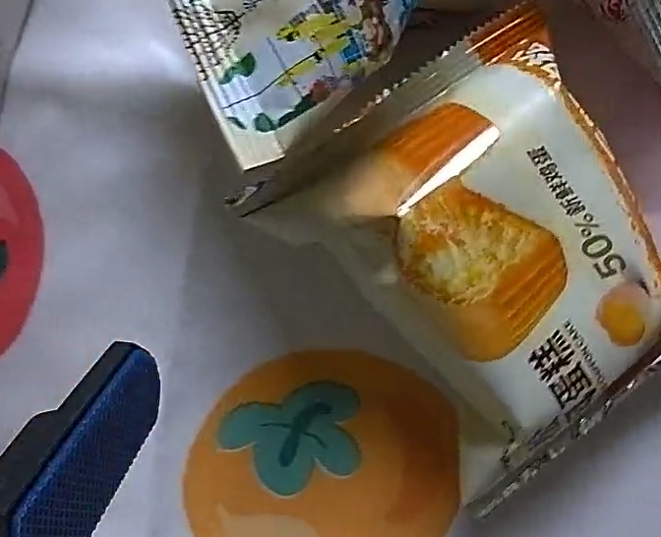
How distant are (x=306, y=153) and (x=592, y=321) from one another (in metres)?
0.077

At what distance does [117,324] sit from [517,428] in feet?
0.409

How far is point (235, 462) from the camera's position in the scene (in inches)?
7.32

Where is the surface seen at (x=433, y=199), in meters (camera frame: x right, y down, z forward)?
(0.022, -0.015, 0.128)

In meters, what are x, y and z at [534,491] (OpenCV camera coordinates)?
(0.064, 0.076, 0.183)

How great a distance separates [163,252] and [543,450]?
12.5 centimetres

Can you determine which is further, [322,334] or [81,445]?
[322,334]

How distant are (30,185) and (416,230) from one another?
138 millimetres

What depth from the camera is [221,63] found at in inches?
4.78

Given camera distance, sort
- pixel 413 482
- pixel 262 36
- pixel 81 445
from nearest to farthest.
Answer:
pixel 81 445 < pixel 262 36 < pixel 413 482

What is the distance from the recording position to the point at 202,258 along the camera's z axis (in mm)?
187

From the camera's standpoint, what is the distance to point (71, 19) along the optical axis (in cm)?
18.8

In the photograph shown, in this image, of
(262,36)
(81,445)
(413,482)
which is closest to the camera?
(81,445)

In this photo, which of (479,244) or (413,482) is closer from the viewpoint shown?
(479,244)

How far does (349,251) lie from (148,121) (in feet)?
0.301

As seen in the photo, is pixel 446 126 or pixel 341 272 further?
pixel 341 272

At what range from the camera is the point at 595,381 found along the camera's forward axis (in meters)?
0.134

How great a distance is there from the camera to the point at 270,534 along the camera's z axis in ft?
0.606

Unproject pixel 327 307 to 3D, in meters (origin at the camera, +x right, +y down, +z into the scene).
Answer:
(-0.001, 0.012, 0.186)

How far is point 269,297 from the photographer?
18.6 centimetres

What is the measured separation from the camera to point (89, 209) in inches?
7.38

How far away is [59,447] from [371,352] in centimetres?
11.6

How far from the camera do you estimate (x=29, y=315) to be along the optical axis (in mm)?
188
